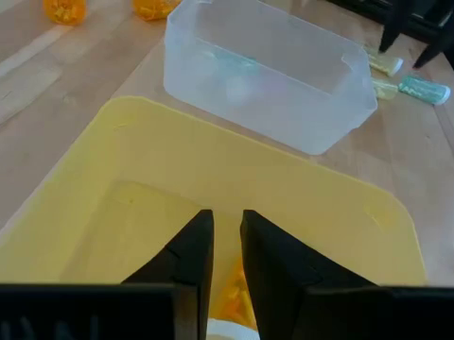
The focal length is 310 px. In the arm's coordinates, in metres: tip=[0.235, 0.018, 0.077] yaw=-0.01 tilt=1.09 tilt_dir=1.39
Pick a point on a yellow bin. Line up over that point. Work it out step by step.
Yellow bin: at (130, 189)
Spot straight below the gripper: (169, 306)
Error right in the picture ≈ -0.034 m
Error up in the picture ≈ 0.077 m
Picture right, in the arm's axes = (cos(yaw), sin(yaw)) = (cos(-0.01), sin(-0.01)) = (1.000, -0.010)
Picture up, in the arm's axes = (-sin(yaw), cos(yaw)) = (0.010, 1.000)
Move = error right · picture right + error up · picture up = -0.034 · (1.000, -0.010) + 0.077 · (0.010, 1.000) = (-0.033, 0.077) m
Goal = tip + move = (0.235, 0.018) + (-0.033, 0.077) = (0.202, 0.095) m
Length of the move = √((-0.033)² + 0.077²) = 0.084 m
Lined up to begin with (within 0.02 m)? 0.084 ≥ 0.02, so no
